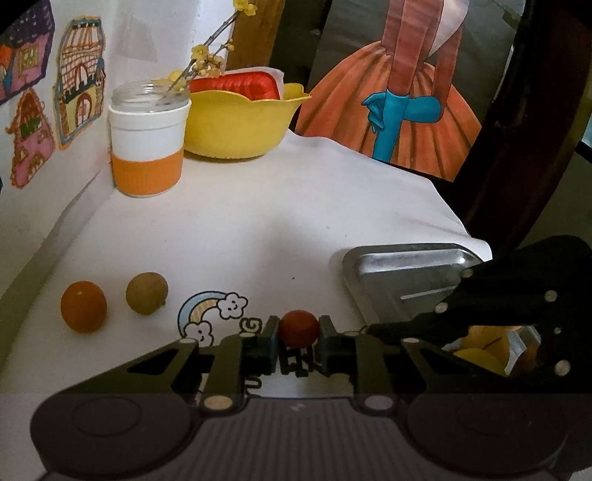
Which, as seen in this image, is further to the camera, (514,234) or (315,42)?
(514,234)

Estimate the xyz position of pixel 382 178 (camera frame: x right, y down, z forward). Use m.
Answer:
(0.138, -0.128, 0.424)

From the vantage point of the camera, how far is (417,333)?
136mm

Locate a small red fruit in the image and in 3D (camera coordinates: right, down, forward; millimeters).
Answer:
(298,325), at (0, 40, 157)

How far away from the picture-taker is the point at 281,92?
11.66 inches

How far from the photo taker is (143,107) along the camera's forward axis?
0.184 metres

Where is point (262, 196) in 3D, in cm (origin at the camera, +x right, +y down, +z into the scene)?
(-3.9, -6.6, 29.4)

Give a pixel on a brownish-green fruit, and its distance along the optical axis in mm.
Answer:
(147, 293), 146 mm

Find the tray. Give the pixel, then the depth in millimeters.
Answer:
(399,266), 255 millimeters

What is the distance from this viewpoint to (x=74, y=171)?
159 millimetres

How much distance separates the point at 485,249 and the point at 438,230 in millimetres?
81

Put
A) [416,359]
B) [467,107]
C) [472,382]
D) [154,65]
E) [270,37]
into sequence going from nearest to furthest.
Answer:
1. [472,382]
2. [416,359]
3. [154,65]
4. [270,37]
5. [467,107]

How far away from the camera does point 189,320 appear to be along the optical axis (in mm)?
164

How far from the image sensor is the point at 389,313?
0.686 feet

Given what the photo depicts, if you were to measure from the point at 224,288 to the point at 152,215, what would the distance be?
0.353 ft

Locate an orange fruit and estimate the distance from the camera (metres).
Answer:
[84,311], 0.123 metres

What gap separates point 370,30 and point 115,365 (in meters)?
0.791

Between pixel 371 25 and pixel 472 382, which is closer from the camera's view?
pixel 472 382

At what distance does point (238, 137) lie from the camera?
11.64 inches

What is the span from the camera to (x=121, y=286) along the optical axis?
0.165 metres

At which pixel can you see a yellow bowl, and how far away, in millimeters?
(236, 122), 273 millimeters

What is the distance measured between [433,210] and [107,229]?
1.410ft
